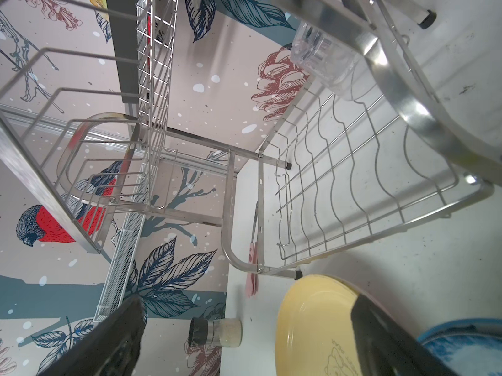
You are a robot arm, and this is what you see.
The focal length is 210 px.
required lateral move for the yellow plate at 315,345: Right
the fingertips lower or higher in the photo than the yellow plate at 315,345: Higher
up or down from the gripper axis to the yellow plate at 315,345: Down
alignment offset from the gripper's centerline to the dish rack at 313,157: Right: 5 in; down: 2 in
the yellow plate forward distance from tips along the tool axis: 4 in
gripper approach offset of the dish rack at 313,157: 13 in
